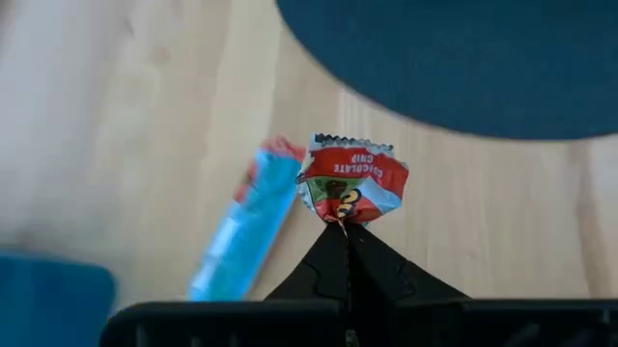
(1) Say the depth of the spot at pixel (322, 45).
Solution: Looks like 22.7 cm.
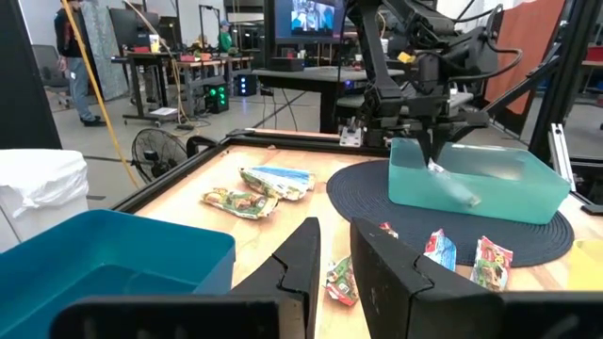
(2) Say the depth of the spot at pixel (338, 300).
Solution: Looks like 30.4 cm.
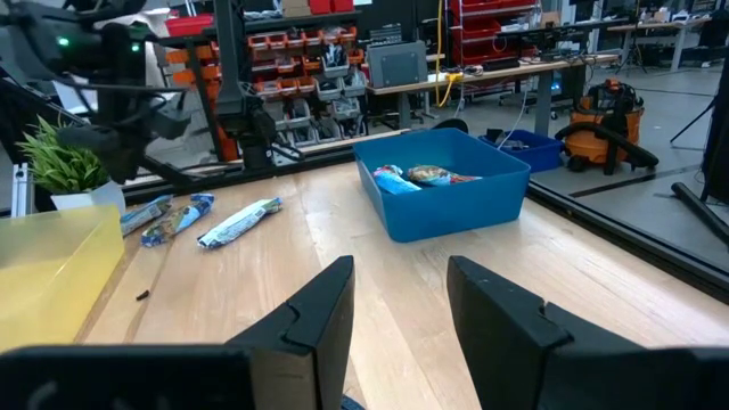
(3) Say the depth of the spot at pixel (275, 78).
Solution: Looks like 202.3 cm.
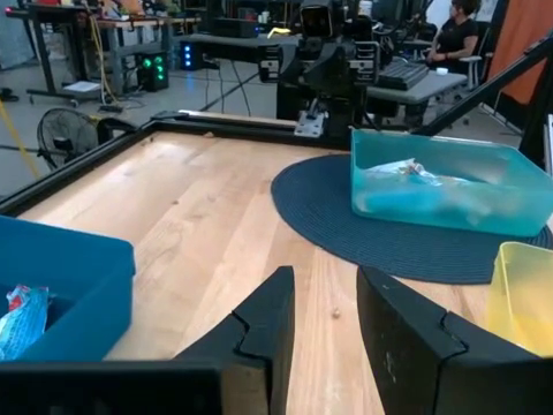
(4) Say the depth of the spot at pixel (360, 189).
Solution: Looks like 45.8 cm.
